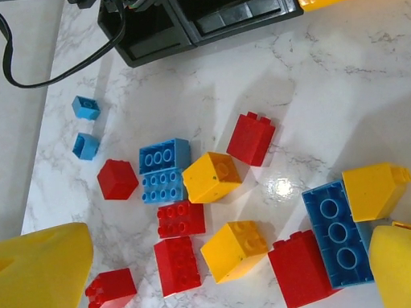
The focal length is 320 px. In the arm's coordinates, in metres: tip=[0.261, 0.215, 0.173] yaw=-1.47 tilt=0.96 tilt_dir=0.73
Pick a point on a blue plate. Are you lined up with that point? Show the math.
Blue plate: at (163, 174)
Where the gripper would land if lowered straight down: (387, 226)
Error right in the picture ≈ -0.203 m
Error up in the picture ≈ 0.049 m
Picture right, in the arm's axes = (cos(yaw), sin(yaw)) = (cos(-1.47), sin(-1.47)) = (0.101, -0.995)
Picture up, in the arm's axes = (-sin(yaw), cos(yaw)) = (0.995, 0.101)
Move = error right · picture right + error up · picture up = -0.203 · (0.101, -0.995) + 0.049 · (0.995, 0.101) = (0.028, 0.207) m
New position = tip + move = (0.261, 0.215) + (0.028, 0.207) = (0.289, 0.422) m
Length of the move = √(0.028² + 0.207²) = 0.209 m
Lined up (within 0.02 m)? 0.209 ≥ 0.02, so no
